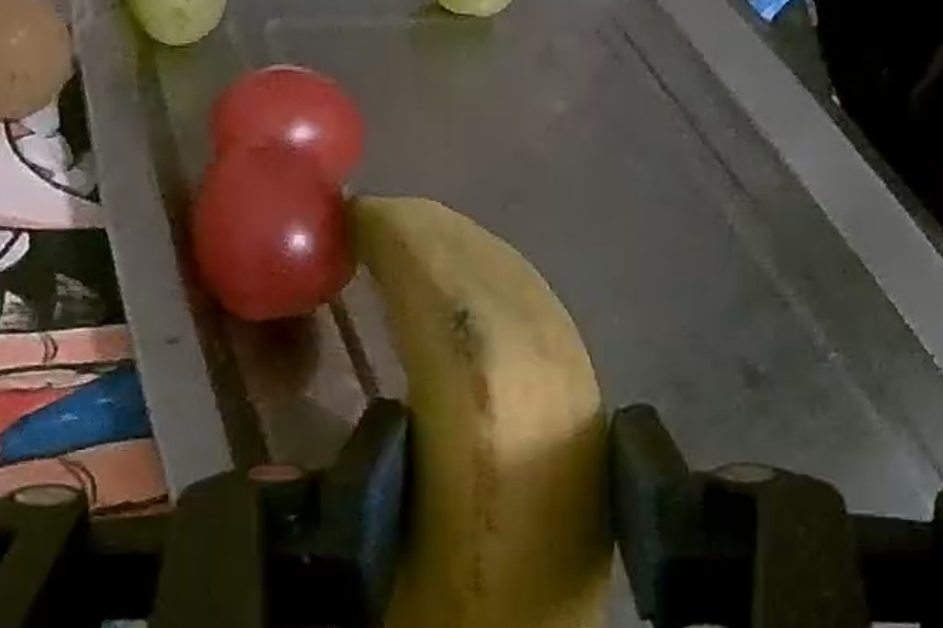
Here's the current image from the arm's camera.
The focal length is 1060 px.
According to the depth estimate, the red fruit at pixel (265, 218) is 0.183m from the camera.
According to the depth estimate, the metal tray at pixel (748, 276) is 0.250m from the camera.
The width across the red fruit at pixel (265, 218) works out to 0.028m.
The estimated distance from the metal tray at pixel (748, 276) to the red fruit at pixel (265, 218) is 0.122m.
